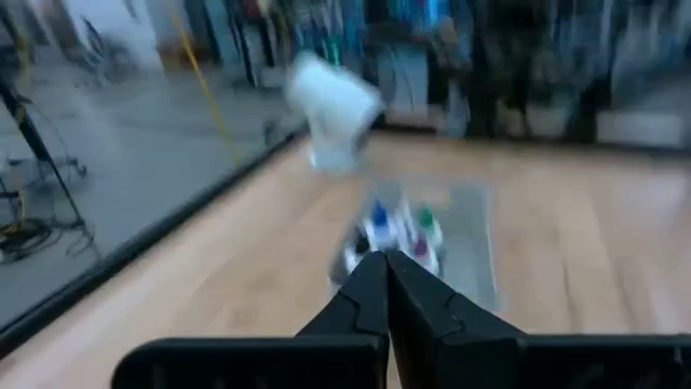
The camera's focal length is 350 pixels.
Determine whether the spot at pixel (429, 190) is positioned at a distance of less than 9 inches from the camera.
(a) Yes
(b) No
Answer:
b
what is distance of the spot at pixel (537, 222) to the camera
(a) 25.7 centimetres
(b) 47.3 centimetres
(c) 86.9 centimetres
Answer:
b
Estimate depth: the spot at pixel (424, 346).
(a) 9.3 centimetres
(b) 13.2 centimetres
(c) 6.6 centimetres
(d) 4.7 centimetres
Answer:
c
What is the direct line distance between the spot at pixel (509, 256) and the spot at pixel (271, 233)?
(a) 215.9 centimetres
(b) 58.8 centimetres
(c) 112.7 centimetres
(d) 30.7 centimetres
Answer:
d
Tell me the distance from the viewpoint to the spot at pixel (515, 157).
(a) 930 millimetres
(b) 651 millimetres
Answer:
b
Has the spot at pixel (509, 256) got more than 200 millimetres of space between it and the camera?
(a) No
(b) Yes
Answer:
b
